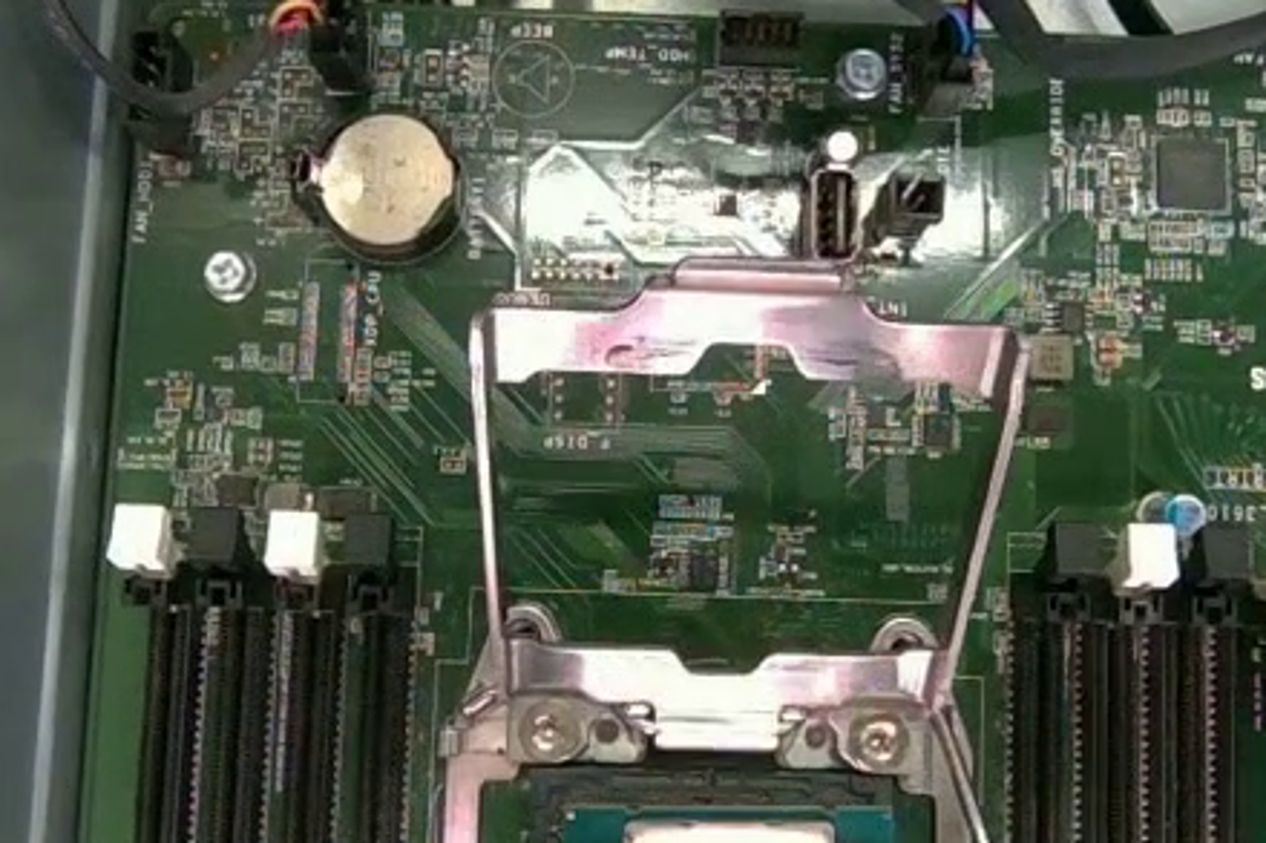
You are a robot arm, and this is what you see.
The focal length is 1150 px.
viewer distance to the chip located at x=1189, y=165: 17.6 cm
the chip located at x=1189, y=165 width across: 1.1 cm
